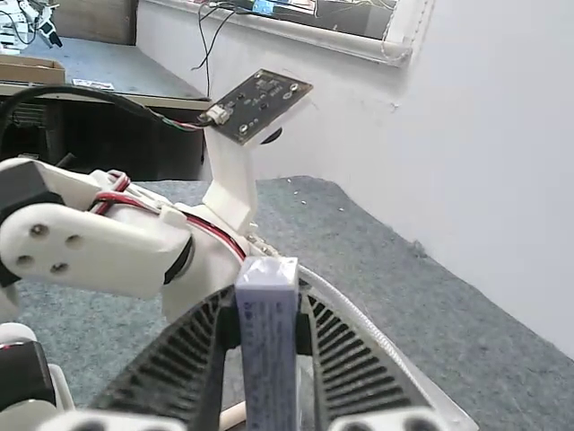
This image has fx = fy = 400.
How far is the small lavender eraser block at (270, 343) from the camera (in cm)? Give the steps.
True size: about 1.6 cm
Opposite edges: (240, 344), (295, 343)
Size in pixels = sqrt((295 - 240)^2 + (344 - 343)^2) = 55 px
Distance = focal length * true size / size in pixels = 400 * 1.6 / 55 = 11.6 cm
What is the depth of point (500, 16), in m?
0.488
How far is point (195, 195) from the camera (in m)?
0.606
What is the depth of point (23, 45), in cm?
140.7
